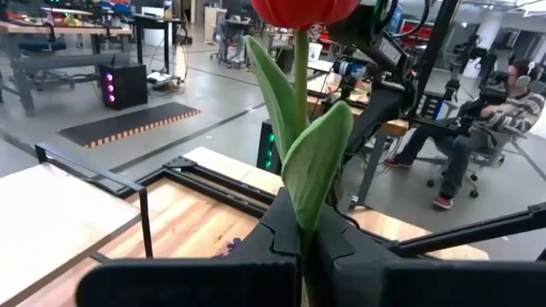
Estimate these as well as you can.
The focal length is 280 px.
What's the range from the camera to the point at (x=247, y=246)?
0.06 meters.
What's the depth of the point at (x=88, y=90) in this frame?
3.67 meters.
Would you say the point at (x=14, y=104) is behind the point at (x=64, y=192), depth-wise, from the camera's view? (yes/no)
Yes.
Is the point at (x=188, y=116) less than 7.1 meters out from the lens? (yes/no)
Yes.
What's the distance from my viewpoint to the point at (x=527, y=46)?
3.50 meters.
